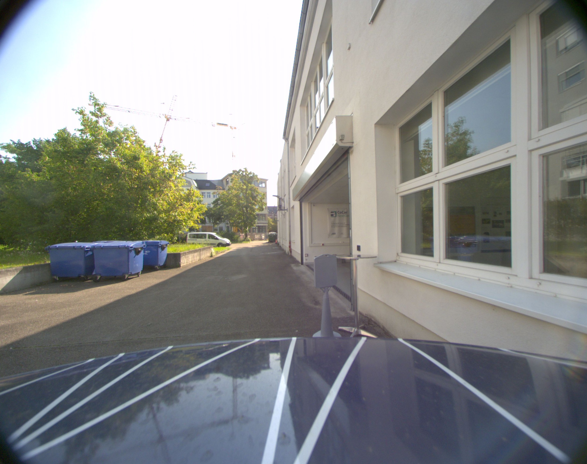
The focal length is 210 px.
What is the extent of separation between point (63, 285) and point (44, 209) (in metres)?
6.53

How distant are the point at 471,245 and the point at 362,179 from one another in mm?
2764

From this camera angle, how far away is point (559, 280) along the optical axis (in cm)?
141

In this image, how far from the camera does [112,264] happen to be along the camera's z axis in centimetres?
698

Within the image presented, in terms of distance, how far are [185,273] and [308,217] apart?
243 inches

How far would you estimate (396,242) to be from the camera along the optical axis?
309 centimetres

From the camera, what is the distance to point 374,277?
3087mm

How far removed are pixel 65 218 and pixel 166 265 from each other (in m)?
5.28

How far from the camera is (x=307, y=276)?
821 cm

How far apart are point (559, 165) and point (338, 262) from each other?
907 centimetres

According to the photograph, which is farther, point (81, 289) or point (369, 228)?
point (81, 289)

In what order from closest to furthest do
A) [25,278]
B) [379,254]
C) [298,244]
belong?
1. [379,254]
2. [25,278]
3. [298,244]

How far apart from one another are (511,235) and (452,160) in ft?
11.8

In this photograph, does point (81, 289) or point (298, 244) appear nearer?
point (81, 289)

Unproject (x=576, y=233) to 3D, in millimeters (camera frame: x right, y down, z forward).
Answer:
(5143, -11, 3766)

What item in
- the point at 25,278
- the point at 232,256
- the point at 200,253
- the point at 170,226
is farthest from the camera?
the point at 232,256

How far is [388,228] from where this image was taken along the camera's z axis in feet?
10.1

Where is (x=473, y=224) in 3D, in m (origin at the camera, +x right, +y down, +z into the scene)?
(3.62, -0.21, 4.18)

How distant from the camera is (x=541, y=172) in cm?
144

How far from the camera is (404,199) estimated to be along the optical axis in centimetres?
295

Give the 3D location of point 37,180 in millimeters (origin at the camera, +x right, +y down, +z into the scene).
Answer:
(-14984, -3115, 12026)

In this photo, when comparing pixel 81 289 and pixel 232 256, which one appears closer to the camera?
pixel 81 289

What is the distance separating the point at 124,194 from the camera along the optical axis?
10.4 metres
